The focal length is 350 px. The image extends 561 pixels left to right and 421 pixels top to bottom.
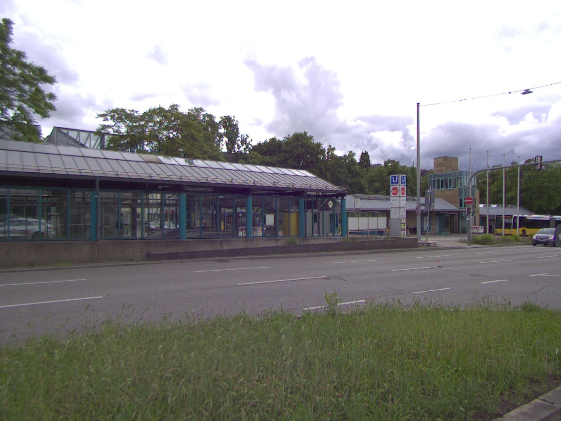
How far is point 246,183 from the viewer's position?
1730cm

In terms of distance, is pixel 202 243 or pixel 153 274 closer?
pixel 153 274

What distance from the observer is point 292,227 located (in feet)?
65.3

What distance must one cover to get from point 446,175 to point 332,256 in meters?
45.0

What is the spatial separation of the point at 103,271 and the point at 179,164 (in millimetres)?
8072

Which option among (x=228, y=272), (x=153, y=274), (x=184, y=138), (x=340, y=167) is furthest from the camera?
(x=340, y=167)

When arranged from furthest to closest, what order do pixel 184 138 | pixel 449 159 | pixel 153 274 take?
pixel 449 159
pixel 184 138
pixel 153 274

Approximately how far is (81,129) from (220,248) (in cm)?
1895

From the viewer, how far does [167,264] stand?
12.1 meters

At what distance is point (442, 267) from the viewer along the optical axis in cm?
1236

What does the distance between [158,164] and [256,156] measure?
44.3 metres

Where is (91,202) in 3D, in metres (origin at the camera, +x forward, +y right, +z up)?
(12.92, -7.08, 0.29)

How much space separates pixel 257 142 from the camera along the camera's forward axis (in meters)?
66.8

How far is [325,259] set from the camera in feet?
48.4

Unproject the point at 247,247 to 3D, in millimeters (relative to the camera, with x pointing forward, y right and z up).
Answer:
(16225, -1553, -1629)

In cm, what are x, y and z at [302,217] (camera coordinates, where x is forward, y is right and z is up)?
(2004, 121, -37)

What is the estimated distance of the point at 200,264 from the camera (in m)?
12.2

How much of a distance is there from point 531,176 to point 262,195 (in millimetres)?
64825

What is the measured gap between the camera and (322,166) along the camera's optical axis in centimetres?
6018

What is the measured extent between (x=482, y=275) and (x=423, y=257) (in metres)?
6.08

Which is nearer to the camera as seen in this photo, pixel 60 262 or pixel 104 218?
pixel 60 262

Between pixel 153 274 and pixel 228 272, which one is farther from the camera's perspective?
pixel 228 272

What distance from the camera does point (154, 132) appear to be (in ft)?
87.7
